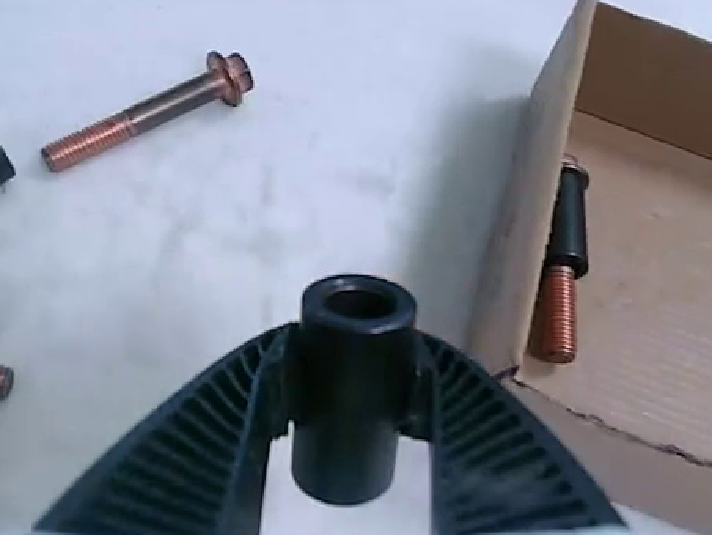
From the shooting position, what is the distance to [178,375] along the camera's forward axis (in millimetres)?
210

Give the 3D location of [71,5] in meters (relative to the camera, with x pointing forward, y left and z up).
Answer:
(0.288, 0.116, 0.107)

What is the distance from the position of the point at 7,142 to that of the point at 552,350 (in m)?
0.197

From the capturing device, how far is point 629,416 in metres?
0.231

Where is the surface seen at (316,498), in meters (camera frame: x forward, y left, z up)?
(0.138, 0.007, -0.044)

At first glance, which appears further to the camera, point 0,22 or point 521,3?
point 521,3

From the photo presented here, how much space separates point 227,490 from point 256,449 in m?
0.017

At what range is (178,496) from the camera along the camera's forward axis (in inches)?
3.58

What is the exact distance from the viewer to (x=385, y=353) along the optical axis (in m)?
0.122

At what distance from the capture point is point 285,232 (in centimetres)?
24.3

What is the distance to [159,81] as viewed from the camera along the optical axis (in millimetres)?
273

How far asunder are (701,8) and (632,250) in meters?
0.193

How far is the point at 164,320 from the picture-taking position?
8.59 inches

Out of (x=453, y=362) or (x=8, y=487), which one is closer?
(x=453, y=362)

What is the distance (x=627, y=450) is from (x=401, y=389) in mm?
89

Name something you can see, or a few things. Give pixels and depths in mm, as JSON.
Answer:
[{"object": "black sleeve", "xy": [357, 324], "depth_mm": 120}]

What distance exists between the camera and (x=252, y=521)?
104mm

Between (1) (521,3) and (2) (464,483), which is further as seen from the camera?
(1) (521,3)
